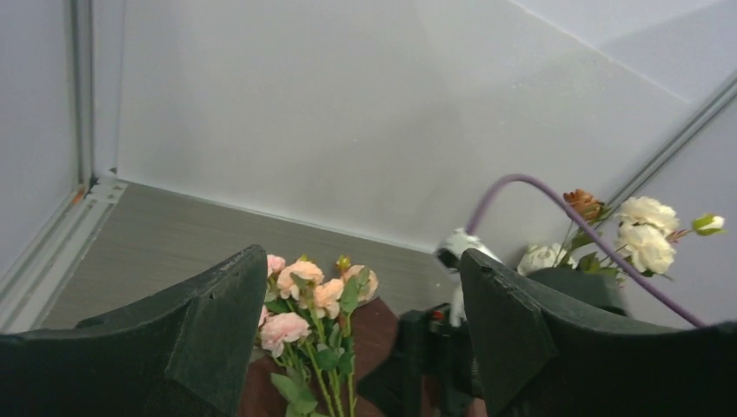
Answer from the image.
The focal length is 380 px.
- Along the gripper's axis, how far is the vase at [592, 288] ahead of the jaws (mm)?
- Roughly 31 millimeters.
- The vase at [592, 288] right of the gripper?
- Yep.
